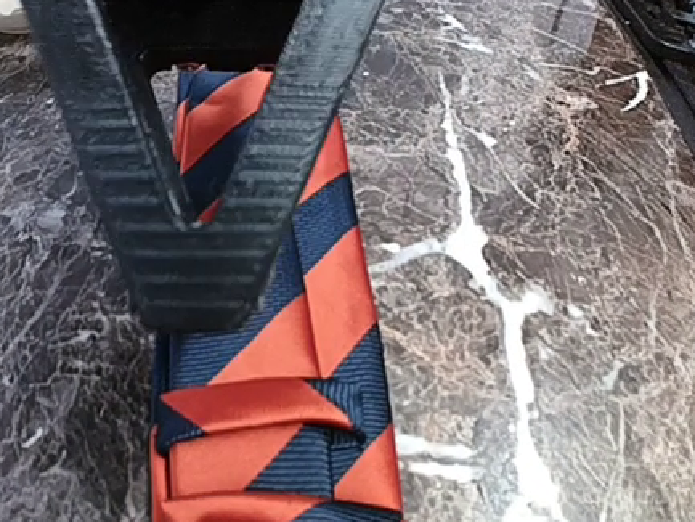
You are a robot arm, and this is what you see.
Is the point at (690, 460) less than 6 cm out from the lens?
no
